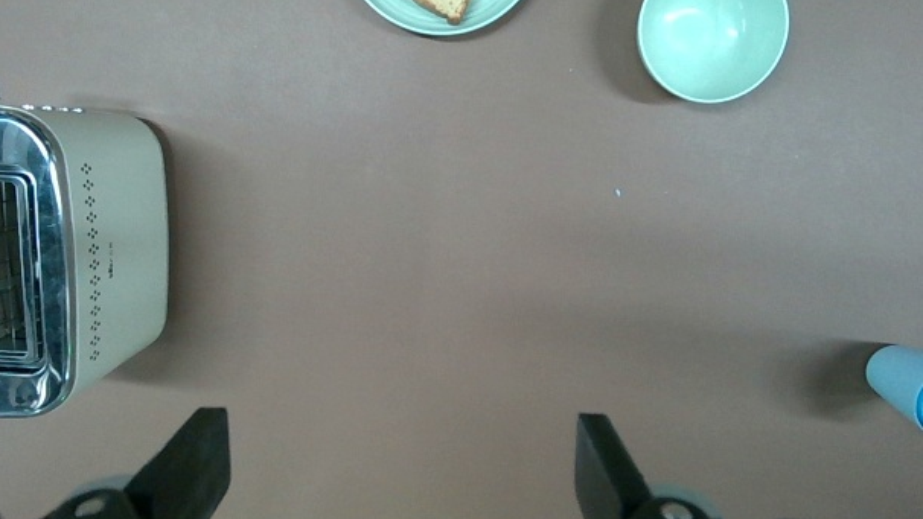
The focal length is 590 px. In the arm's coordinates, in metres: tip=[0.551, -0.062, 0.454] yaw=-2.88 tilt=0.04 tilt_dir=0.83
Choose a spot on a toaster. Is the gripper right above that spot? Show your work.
Toaster: pixel (58, 204)
Where the gripper would land: (444, 235)
Gap right in the image ≈ -0.289 m
Gap up in the image ≈ 0.049 m
Image right, in the arm's axes = (cos(yaw), sin(yaw)) = (cos(-2.88), sin(-2.88)) = (-0.966, -0.259)
Image up, in the arm's axes = (-sin(yaw), cos(yaw)) = (0.259, -0.966)
Move = gap right × image right + gap up × image up = -0.289 × (-0.966, -0.259) + 0.049 × (0.259, -0.966) = (0.292, 0.028) m
New position = tip + move = (0.551, -0.062) + (0.292, 0.028) = (0.843, -0.034) m
Length of the move = √(0.292² + 0.028²) = 0.293 m
Lined up (within 0.02 m)? 0.293 ≥ 0.02, so no
